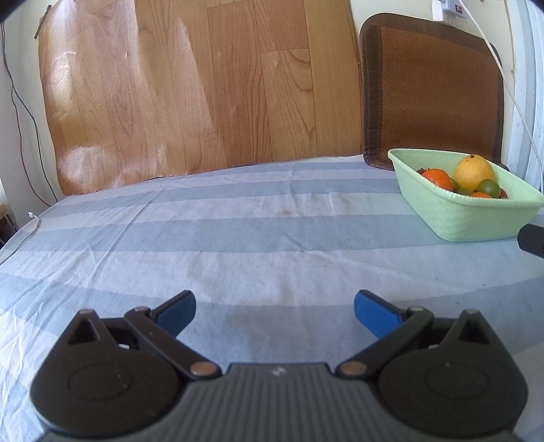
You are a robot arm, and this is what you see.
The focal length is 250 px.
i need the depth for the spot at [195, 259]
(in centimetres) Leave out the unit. 21.7
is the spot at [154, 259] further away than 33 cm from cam no
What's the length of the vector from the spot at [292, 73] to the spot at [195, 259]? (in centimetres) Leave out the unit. 36.9
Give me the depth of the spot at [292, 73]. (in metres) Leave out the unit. 0.391
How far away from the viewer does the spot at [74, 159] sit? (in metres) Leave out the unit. 0.470
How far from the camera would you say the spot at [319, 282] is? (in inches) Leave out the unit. 7.1
